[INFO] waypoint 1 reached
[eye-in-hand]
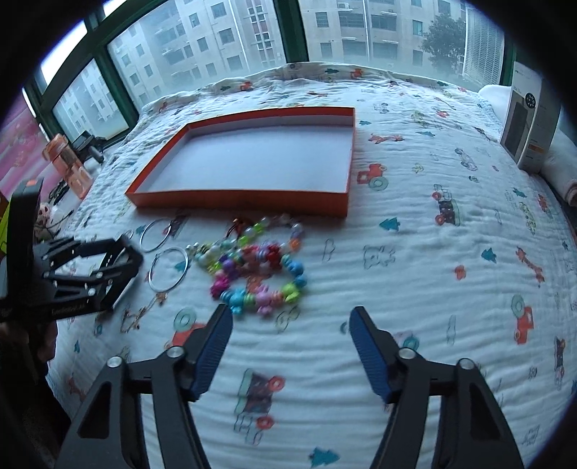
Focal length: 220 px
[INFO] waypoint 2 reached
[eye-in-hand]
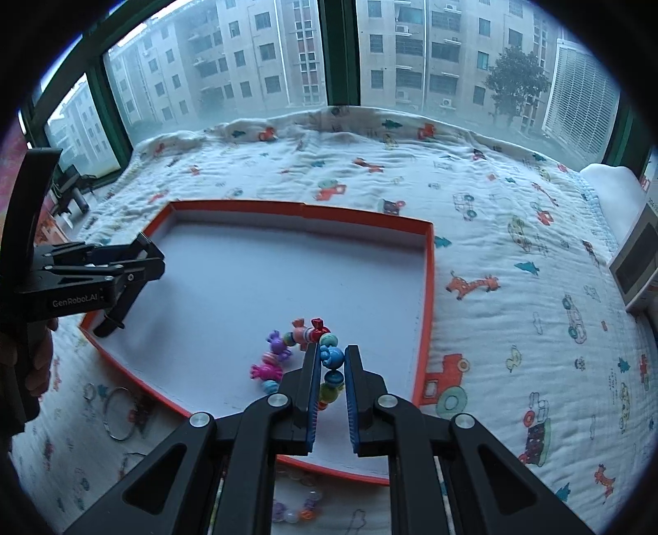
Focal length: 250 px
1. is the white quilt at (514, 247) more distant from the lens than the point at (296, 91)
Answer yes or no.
No
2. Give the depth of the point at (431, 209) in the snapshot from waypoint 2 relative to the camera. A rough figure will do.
Roughly 10 inches
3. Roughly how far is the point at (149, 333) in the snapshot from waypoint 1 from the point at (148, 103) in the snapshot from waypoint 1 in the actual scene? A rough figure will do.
Roughly 29 inches
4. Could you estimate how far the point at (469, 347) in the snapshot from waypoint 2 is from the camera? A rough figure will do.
Roughly 6 inches
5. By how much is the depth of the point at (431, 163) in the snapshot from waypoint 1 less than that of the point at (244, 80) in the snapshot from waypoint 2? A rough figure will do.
5 inches
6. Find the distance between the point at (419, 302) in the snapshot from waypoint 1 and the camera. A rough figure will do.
Roughly 5 inches
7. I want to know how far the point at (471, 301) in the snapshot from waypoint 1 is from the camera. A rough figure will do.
Roughly 5 inches
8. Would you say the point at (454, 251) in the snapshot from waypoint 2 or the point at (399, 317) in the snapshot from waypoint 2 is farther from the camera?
The point at (454, 251) in the snapshot from waypoint 2
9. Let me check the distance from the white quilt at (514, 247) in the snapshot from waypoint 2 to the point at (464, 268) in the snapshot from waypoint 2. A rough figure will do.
Roughly 3 inches
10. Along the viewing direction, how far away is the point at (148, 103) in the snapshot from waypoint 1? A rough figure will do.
Roughly 20 inches
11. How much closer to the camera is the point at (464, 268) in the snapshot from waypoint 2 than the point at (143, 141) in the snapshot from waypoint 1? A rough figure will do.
8 inches
